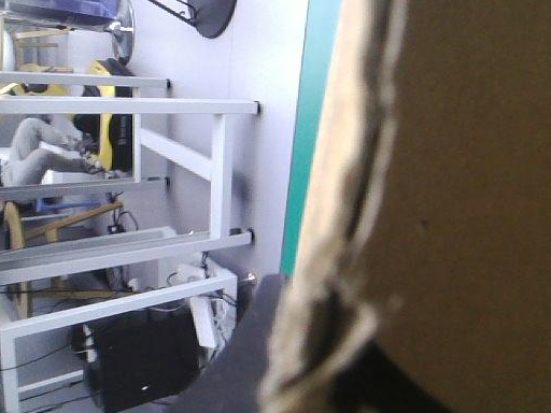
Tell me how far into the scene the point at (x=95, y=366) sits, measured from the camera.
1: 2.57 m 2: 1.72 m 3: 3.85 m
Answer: 1
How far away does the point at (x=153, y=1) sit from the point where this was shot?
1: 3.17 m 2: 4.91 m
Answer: 1
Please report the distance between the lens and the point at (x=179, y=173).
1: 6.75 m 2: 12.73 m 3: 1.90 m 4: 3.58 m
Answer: 4
